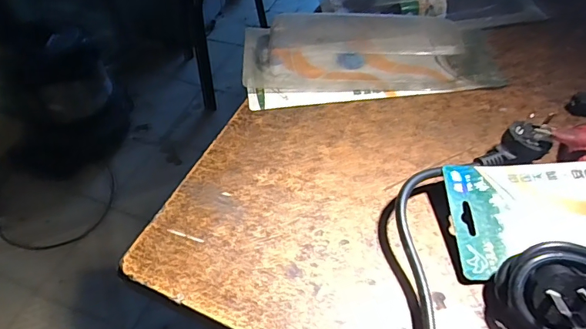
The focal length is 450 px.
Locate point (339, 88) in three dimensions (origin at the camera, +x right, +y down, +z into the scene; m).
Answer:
(0.044, -0.073, 0.433)

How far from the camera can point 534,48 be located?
1.562ft

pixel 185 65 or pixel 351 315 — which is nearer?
pixel 351 315

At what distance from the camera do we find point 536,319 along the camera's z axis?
10.69 inches

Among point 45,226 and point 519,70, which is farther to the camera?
point 45,226

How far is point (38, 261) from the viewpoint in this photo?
3.889 ft

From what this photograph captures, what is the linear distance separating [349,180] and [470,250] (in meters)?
0.102

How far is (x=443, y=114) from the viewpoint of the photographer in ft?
1.360

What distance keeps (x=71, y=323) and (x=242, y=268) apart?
97.1cm

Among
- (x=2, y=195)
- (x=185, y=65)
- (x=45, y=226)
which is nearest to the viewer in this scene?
(x=45, y=226)

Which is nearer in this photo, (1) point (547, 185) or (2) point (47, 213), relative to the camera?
(1) point (547, 185)

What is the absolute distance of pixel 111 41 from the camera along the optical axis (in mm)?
1771

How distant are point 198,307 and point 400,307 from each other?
0.433 ft

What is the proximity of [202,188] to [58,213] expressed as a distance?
46.21 inches

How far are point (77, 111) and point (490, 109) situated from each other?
4.261ft

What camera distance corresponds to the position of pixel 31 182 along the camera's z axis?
1470 millimetres

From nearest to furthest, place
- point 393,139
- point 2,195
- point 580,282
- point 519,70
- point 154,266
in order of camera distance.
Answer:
point 580,282, point 154,266, point 393,139, point 519,70, point 2,195

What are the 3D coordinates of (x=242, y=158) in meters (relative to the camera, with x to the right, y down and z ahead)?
(-0.042, -0.005, 0.378)

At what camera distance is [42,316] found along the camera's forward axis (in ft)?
3.630

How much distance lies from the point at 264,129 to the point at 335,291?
16.0cm

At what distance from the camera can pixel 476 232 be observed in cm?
32.3

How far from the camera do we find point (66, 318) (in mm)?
1095

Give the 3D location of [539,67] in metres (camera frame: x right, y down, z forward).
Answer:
(0.246, -0.097, 0.457)
